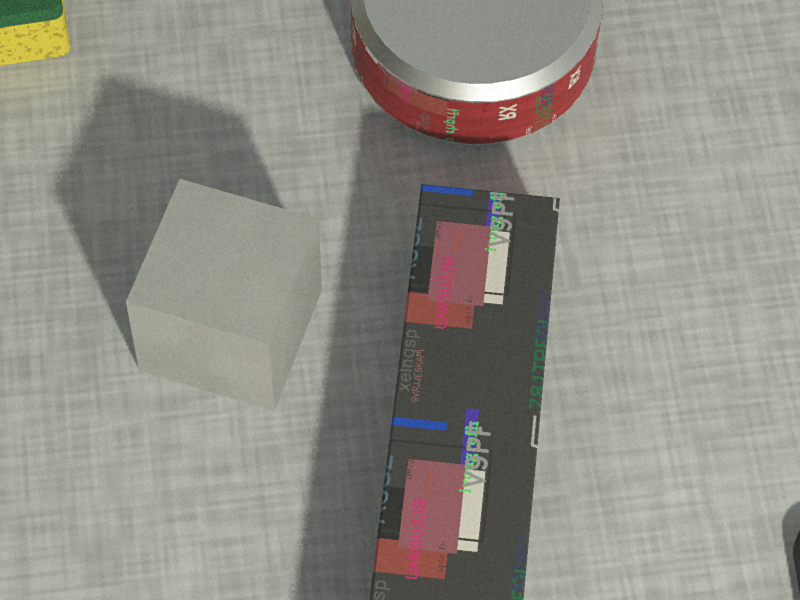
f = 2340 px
1. Please report the distance between the lens and pixel (139, 136). A rough figure will do. Say it as you would aloud.
eighty centimetres
2. What's the camera depth reading for the cube near (226, 294)? A rough figure will do. Say it as you would aloud.
seventy-one centimetres
3. Could you estimate how far pixel (356, 524) is from the camera? A rough figure will do. Say it as you would aloud.
seventy-three centimetres
4. the depth at pixel (435, 263)? A rough figure will do. Say it as you would aloud.
seventy-three centimetres
5. Give me the range from the camera to pixel (439, 33). A rough figure will do. Say it as you would aloud.
seventy-eight centimetres
